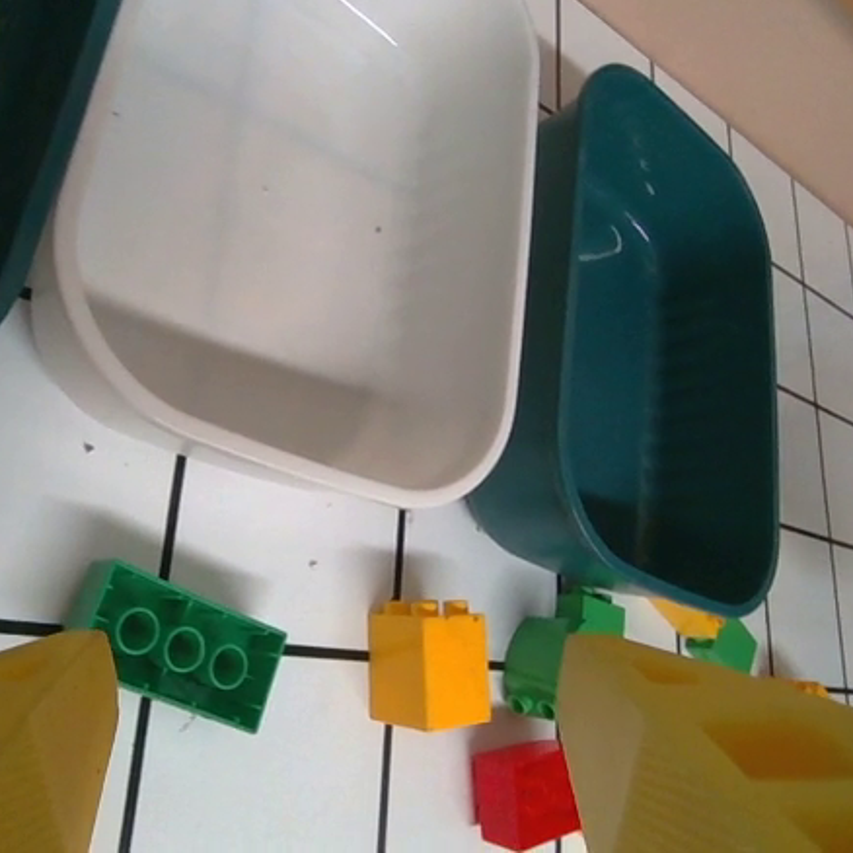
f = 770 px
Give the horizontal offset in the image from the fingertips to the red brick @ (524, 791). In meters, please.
Right 0.074 m

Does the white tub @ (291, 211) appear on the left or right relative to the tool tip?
Left

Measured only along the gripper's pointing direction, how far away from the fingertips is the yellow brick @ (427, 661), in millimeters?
130 mm

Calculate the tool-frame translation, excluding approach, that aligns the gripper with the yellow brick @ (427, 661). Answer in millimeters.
Right 33 mm and down 132 mm

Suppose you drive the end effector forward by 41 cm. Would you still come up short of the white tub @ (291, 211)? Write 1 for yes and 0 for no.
0

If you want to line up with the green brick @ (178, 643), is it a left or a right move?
Left

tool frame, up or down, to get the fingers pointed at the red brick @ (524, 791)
Down

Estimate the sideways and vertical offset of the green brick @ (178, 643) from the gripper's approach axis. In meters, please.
Left 0.047 m and down 0.101 m

